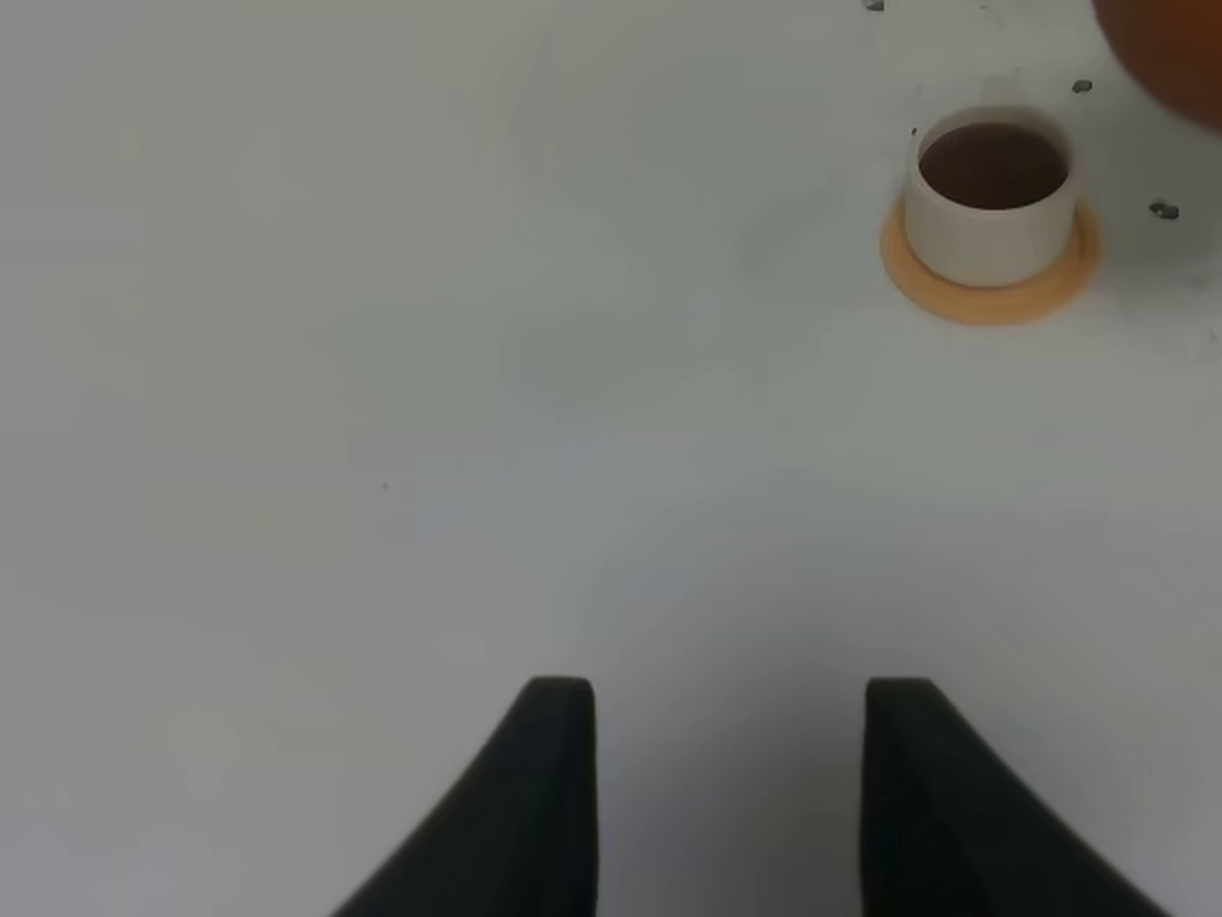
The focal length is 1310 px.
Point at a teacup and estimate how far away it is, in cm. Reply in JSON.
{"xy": [991, 200], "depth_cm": 44.2}
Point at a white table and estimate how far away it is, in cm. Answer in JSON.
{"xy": [436, 311], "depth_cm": 46.0}
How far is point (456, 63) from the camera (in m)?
0.544
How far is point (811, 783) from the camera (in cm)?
34.4
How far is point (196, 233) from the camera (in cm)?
49.7
